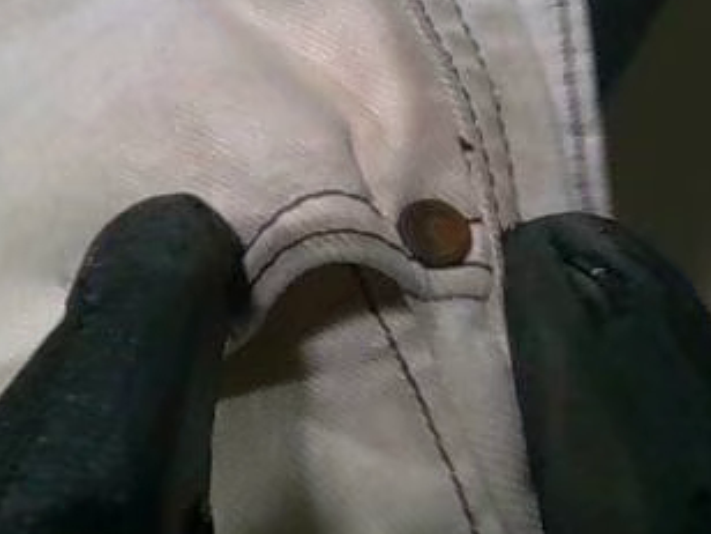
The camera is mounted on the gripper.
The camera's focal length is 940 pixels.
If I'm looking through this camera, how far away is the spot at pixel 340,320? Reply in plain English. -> Relative to the camera, the spot at pixel 340,320 sits at a depth of 10.2 centimeters.
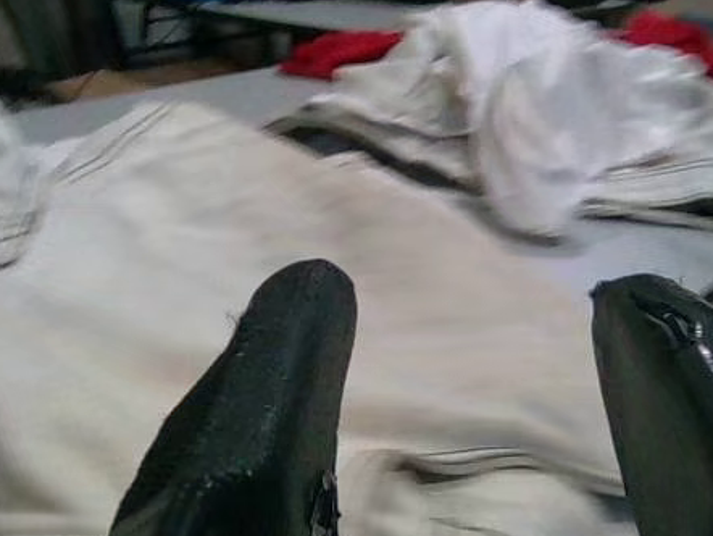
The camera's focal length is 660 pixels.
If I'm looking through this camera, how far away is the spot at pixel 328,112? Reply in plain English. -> Relative to the camera, the spot at pixel 328,112 sits at a depth of 55.6 centimeters.
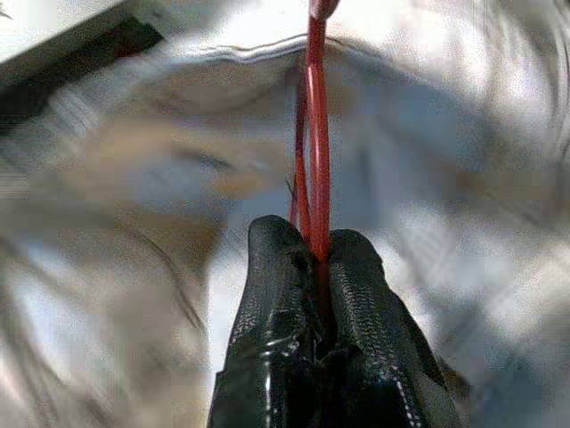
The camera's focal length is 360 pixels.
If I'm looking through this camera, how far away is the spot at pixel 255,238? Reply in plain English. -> Relative to the camera, the spot at pixel 255,238 sits at a depth of 8.5 centimeters.
